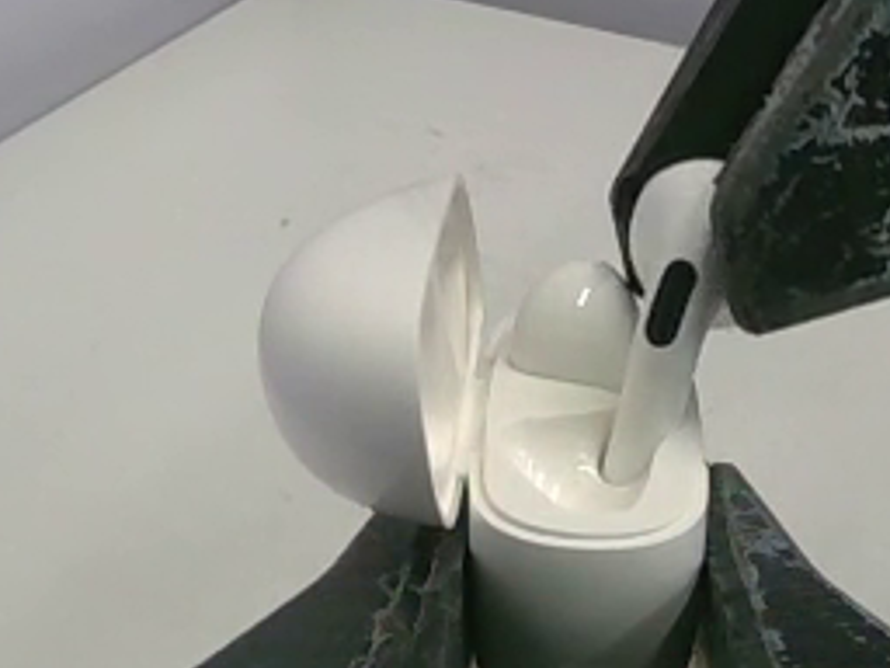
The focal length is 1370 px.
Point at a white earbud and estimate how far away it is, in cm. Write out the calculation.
Pixel: (676, 262)
Opposite edges: (651, 462), (688, 161)
Size in pixels = sqrt((688 - 651)**2 + (462 - 161)**2) = 303 px
True size ~ 2.9 cm
Distance = focal length * true size / size in pixels = 1370 * 2.9 / 303 = 13.1 cm
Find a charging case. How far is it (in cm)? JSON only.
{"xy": [436, 422], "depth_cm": 11.6}
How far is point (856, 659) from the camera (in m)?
0.09
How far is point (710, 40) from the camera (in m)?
0.14
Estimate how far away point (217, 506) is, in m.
0.51
